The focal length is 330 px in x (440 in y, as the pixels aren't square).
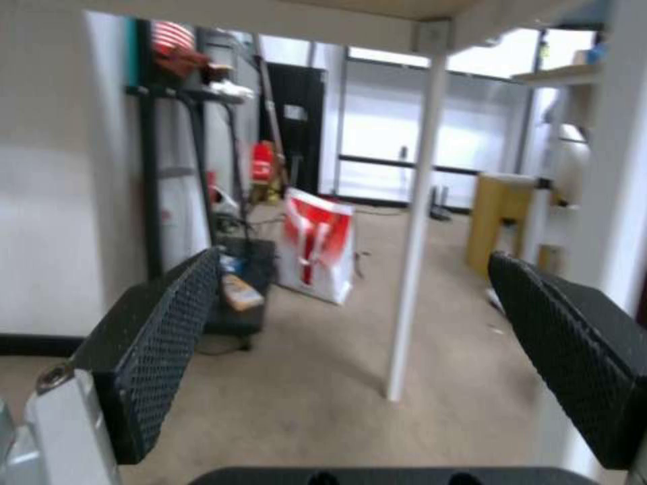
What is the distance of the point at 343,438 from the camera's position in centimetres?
79.3

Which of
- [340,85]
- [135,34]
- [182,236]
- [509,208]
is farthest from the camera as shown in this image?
[340,85]

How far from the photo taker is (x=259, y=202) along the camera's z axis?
99.63 inches

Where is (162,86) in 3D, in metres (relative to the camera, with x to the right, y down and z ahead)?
(-0.456, -0.331, 0.907)

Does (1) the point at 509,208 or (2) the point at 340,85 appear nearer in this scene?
(1) the point at 509,208

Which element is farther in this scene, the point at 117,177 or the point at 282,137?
the point at 282,137

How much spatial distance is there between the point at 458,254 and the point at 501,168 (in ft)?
4.450

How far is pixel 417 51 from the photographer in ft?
2.257

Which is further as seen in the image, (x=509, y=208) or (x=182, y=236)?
(x=509, y=208)

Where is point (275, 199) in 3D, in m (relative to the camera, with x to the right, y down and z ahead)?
(-0.400, -0.268, 2.619)

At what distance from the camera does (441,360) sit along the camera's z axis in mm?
1097

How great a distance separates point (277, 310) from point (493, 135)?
8.467ft

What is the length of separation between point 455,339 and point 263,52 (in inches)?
88.93

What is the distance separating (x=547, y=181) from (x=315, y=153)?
1884 millimetres

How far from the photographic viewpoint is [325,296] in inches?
53.22

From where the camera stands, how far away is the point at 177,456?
2.320 feet

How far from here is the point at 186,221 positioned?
3.555ft

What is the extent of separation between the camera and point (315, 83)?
2.663 meters

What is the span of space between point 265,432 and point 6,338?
2.505 feet

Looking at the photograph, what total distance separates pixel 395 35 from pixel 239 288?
0.771 metres

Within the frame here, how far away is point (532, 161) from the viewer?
2685 millimetres

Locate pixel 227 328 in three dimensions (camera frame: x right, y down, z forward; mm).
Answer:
(-298, 192, 996)

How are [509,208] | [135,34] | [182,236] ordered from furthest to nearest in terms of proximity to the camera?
[509,208] > [182,236] > [135,34]
